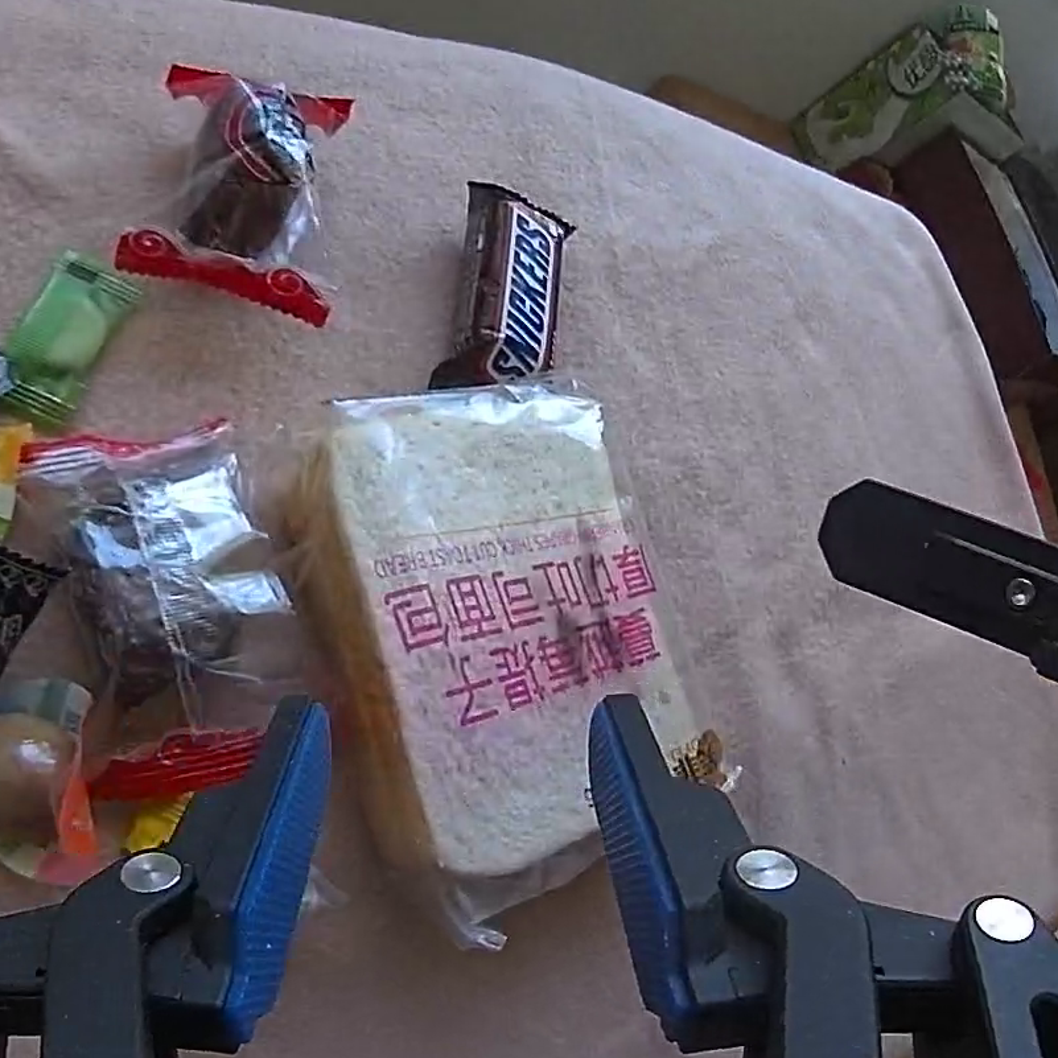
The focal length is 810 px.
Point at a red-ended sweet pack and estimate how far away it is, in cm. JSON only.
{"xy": [241, 229], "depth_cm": 19.2}
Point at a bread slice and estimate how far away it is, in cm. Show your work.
Location: (453, 527)
Edges: (424, 396), (556, 855)
Size in pixels = √((556 − 424)² + (855 − 396)²) = 478 px
Physical size ≈ 10.2 cm
Depth = focal length × physical size ÷ size in pixels = 810 × 10.2 ÷ 478 = 17.3 cm
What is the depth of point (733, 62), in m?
0.796
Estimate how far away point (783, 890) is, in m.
0.072
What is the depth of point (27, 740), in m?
0.135
